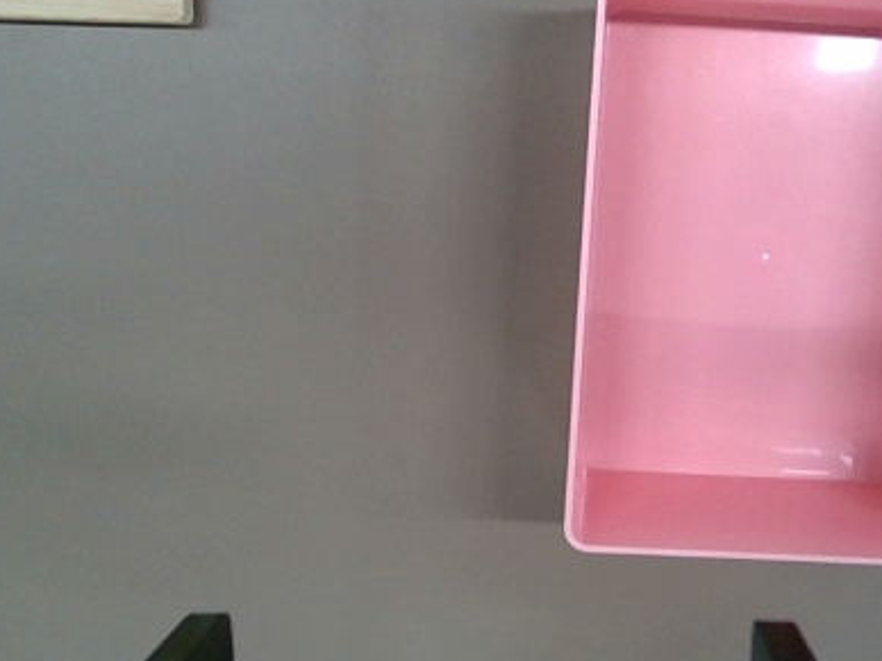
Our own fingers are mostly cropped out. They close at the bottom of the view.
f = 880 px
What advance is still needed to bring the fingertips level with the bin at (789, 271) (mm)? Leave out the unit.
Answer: 414
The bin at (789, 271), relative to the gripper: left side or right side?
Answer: right
